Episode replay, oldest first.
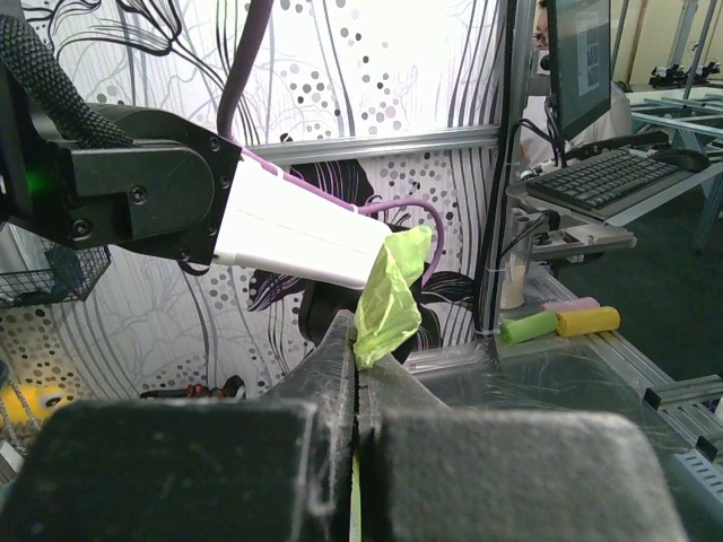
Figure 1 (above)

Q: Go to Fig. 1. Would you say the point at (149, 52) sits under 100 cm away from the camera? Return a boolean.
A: true
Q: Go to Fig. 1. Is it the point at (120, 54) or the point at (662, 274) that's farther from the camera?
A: the point at (662, 274)
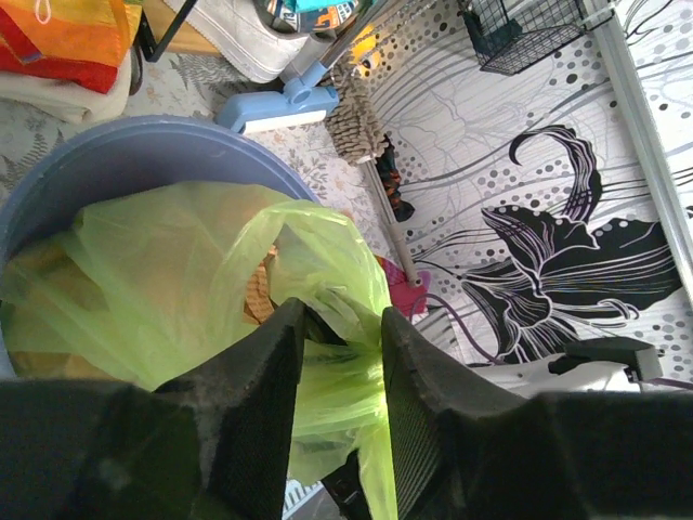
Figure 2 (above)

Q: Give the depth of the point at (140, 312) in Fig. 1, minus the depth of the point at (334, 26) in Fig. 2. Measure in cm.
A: 25.0 cm
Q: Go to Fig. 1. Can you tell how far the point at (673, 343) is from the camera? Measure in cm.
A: 176.3 cm
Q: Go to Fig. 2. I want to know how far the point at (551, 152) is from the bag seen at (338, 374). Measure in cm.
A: 71.9 cm
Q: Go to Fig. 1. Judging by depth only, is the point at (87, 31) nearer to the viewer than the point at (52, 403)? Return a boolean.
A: true
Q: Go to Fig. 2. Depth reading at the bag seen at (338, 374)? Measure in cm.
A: 14.7 cm
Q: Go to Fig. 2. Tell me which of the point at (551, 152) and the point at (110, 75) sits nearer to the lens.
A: the point at (110, 75)
